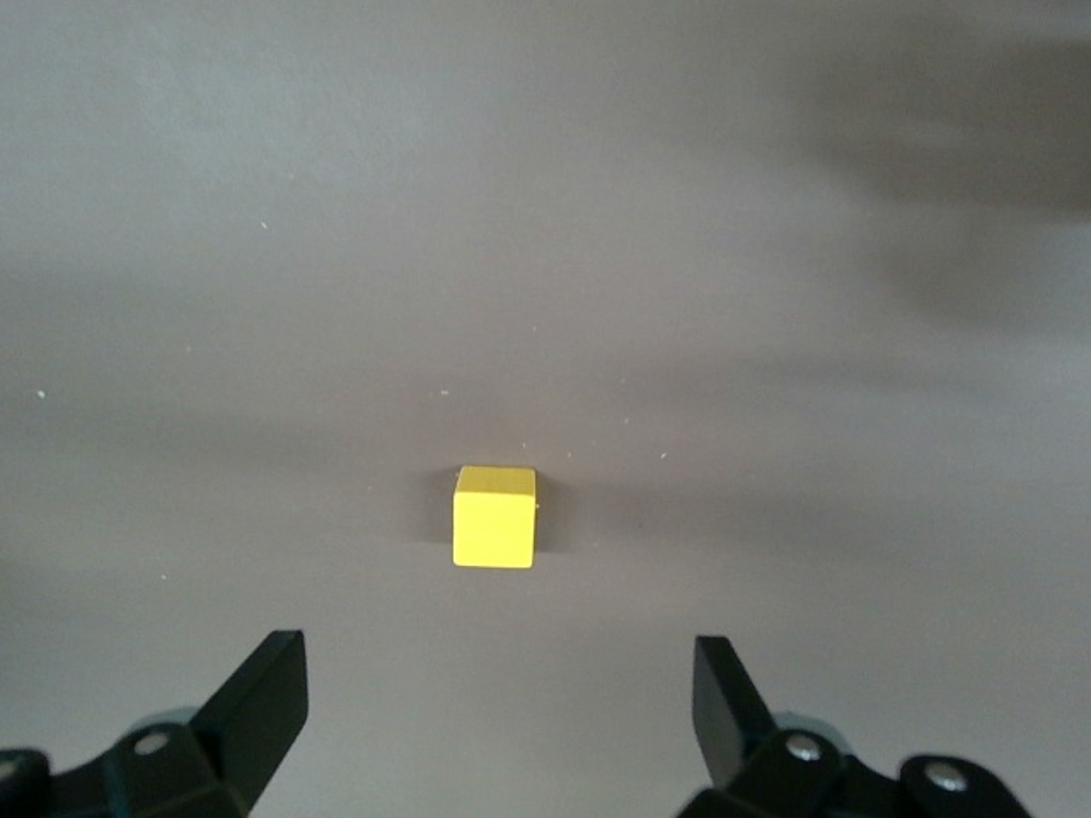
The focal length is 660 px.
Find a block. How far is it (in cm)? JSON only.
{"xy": [495, 513], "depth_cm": 40.2}
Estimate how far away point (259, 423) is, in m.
0.438
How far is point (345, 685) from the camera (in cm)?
49.4
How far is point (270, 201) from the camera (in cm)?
39.9
